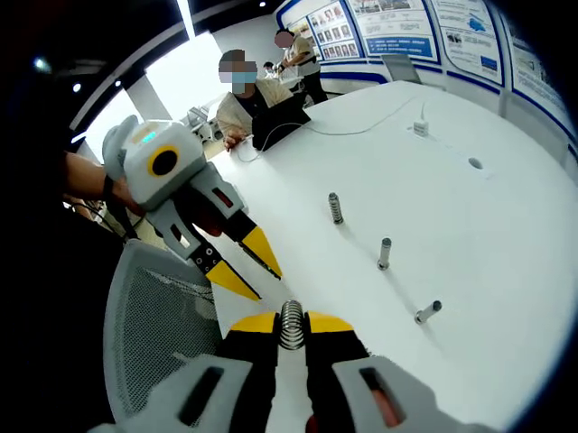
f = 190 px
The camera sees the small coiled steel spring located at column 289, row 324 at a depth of 102 mm.
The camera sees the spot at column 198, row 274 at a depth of 317 mm.
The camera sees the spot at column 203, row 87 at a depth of 2943 mm.
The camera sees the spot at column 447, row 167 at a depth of 283 mm.
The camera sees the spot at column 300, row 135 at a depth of 555 mm.
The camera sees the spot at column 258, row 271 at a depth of 290 mm.
